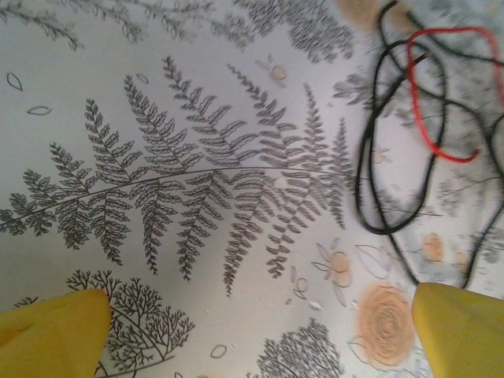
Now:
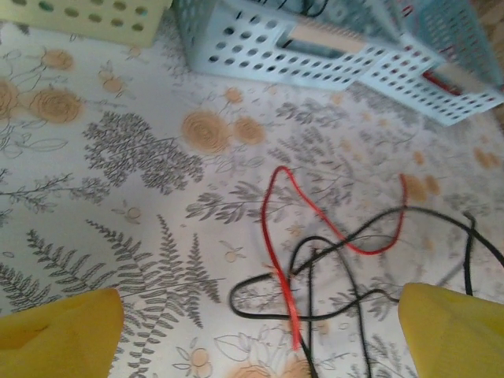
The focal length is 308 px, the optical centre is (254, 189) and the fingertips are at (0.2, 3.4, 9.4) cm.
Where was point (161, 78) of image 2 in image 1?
out of view
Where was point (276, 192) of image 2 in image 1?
[425, 97]
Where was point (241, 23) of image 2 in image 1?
out of view
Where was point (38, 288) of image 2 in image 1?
[173, 129]
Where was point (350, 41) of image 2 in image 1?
out of view
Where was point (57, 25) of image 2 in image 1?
out of view
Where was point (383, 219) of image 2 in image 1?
out of view
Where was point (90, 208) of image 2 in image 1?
[233, 52]
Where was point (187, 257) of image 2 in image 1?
[332, 143]
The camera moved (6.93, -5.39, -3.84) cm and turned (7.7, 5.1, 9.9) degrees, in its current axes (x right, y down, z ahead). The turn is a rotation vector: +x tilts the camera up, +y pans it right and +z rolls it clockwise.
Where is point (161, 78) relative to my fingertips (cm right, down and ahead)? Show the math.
Same point in image 1: out of view, so can't triangulate
Depth: about 25.4 cm
Right of the camera = (x - centre x) * depth / focal length = (161 - 254) * 25.4 / 308 = -7.7 cm
Down from the camera = (y - centre y) * depth / focal length = (78 - 189) * 25.4 / 308 = -9.2 cm
Offset = (right, down, depth) - fingertips = (-7.7, -9.2, 25.4) - (0.2, 3.4, 9.4) = (-7.9, -12.6, 16.0) cm
Is that point where the fingertips would close? no
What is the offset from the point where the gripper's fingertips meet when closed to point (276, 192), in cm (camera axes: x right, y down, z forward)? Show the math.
Same point in image 1: (425, 97)
Lens distortion: small
Without the rotation = (425, 97) rotated by (-7.7, -5.1, -9.9) degrees = (372, 120)
Parallax in x = 372 - 276 = 96 px
Pixels from centre = 372 - 254 = 118 px
Depth = (focal length * move right - pixels from centre * move ahead) / parallax = (308 * 6.93 - 118 * (-3.84)) / 96 = (2134.44 - (-453.12)) / 96 = 2587.56 / 96 = 27.0 cm
Right of the camera = (x - centre x) * depth / focal length = (276 - 254) * 27.0 / 308 = 1.9 cm
Down from the camera = (y - centre y) * depth / focal length = (192 - 189) * 27.0 / 308 = 0.3 cm
Offset = (right, down, depth) - fingertips = (1.9, 0.3, 27.0) - (0.2, 3.4, 9.4) = (1.7, -3.1, 17.6) cm
Is that point where the fingertips would close? no
